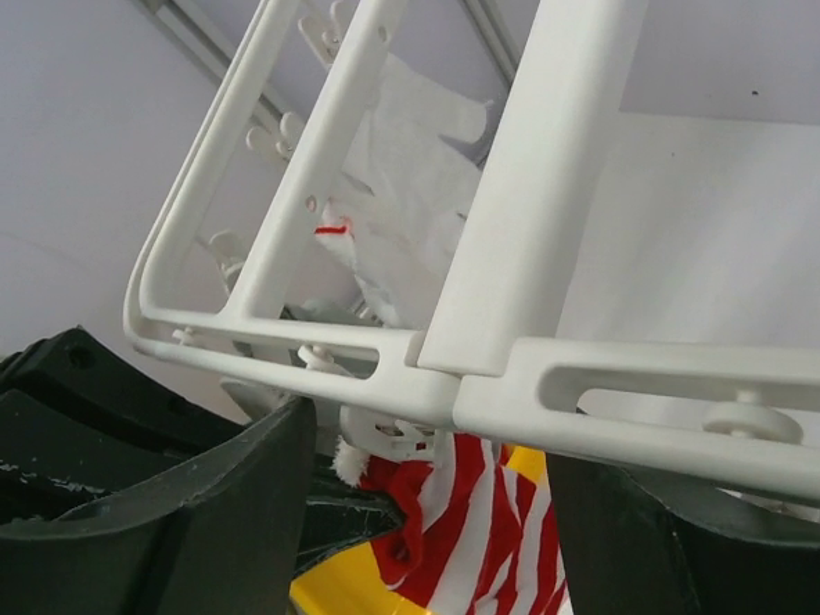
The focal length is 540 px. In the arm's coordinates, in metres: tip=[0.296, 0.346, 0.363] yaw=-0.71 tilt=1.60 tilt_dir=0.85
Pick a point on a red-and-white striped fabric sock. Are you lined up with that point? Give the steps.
Red-and-white striped fabric sock: pixel (473, 557)
Spot straight below the gripper: (429, 407)
Offset right in the image ~ -0.025 m, ignoring height (the point only appears right of the landing spot because of the viewpoint)
Offset up in the image ~ -0.014 m
Image right, in the arm's axes = (cos(yaw), sin(yaw)) = (cos(-0.71), sin(-0.71)) = (0.758, -0.652)
Image up, in the arm's axes = (-sin(yaw), cos(yaw)) = (0.652, 0.758)
Move = offset right * image right + offset up * image up = -0.025 * (0.758, -0.652) + (-0.014) * (0.652, 0.758) = (-0.028, 0.006) m
Goal = tip + move = (0.296, 0.346) + (-0.028, 0.006) = (0.268, 0.352) m
Distance to move = sqrt((-0.028)**2 + 0.006**2) = 0.029 m
Lined up (within 0.02 m)? 0.029 >= 0.02, so no
